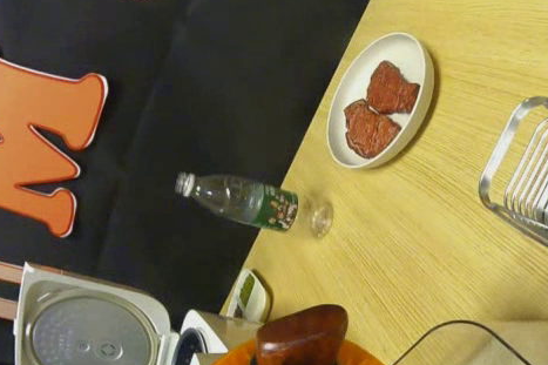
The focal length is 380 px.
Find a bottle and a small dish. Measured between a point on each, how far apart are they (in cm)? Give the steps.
Bottle: pixel (256, 204), depth ~ 49.9 cm
Small dish: pixel (397, 46), depth ~ 48.5 cm
Difference in the image plane ~ 31.5 cm
Depth difference = 49.9 - 48.5 = 1.4 cm
Total distance = sqrt(difference in the image plane**2 + depth difference**2) = sqrt(31.5**2 + 1.4**2) = 31.5 cm
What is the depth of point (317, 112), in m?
0.728
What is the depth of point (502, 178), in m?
0.302
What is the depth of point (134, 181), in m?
0.693
